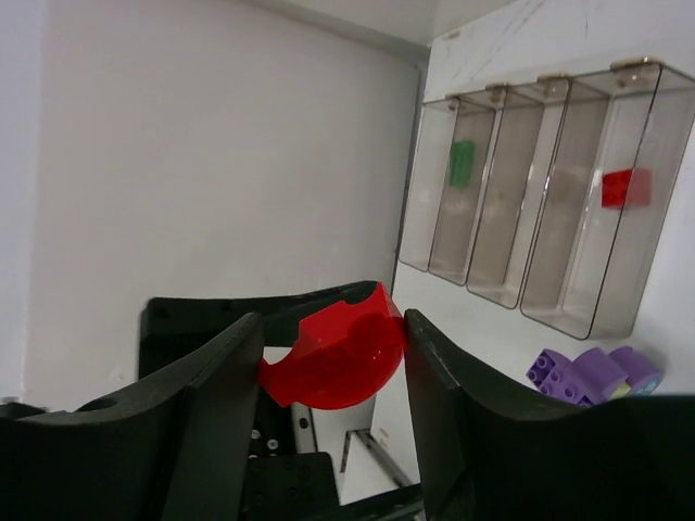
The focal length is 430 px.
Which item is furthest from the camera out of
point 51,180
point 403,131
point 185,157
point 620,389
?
point 403,131

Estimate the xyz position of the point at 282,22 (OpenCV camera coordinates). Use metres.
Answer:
(-0.109, -0.393, 0.693)

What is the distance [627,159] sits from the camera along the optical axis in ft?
1.297

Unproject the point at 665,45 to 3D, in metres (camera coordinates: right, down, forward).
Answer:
(0.277, -0.192, 0.372)

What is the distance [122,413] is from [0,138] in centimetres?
66.3

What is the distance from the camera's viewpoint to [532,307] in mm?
447

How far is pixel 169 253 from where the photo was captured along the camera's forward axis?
66.5 centimetres

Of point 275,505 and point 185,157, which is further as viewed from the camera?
point 185,157

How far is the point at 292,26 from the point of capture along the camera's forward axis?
70.1 centimetres

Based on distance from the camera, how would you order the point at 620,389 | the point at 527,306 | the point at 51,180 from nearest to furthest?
the point at 620,389 < the point at 527,306 < the point at 51,180

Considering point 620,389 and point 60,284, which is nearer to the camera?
point 620,389

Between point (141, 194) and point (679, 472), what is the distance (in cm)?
70.0

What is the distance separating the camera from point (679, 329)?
34.8cm

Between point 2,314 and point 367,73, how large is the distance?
68.0cm

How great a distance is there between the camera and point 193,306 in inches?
8.80

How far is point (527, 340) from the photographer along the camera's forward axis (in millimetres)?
486

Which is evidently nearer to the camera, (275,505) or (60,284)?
(275,505)

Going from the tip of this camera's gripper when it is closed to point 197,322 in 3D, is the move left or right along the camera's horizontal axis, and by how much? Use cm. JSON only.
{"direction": "left", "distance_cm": 7.3}

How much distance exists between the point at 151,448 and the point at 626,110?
0.475m

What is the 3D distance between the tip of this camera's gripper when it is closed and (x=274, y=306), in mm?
81

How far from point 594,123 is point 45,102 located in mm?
670

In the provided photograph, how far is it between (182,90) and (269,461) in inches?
23.40

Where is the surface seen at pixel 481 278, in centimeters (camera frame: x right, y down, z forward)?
(15.5, 1.7, 50.3)

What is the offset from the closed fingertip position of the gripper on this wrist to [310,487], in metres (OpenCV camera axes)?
(-0.015, 0.095, 0.068)

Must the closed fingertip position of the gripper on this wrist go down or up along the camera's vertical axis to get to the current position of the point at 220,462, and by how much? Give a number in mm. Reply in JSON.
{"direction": "down", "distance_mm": 27}

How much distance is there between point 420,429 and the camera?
4.67 inches

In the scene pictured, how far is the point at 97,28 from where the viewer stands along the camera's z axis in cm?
57.8
